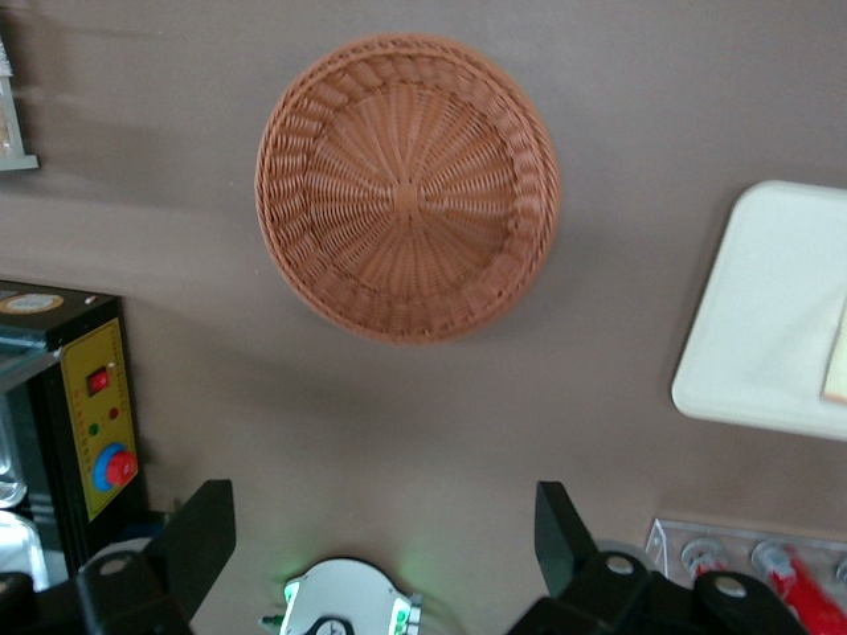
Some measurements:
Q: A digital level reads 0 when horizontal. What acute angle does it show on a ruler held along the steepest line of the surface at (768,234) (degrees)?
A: About 0°
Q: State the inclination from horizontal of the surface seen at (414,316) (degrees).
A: About 51°
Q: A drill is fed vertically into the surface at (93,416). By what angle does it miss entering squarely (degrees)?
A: About 89°
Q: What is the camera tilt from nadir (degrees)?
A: About 21°
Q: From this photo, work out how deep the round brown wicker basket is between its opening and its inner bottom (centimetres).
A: About 4.5 centimeters
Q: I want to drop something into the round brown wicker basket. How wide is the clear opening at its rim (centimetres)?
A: About 27.3 centimeters
